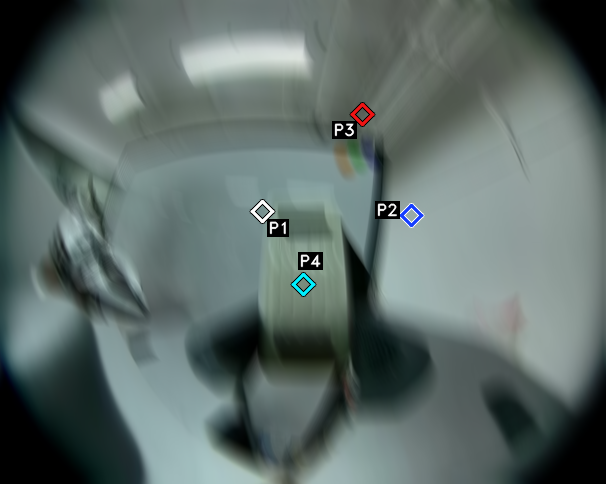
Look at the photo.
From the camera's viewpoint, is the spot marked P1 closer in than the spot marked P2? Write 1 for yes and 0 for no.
1
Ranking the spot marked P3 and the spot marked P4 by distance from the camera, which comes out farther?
spot marked P3
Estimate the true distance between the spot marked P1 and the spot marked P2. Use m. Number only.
1.468
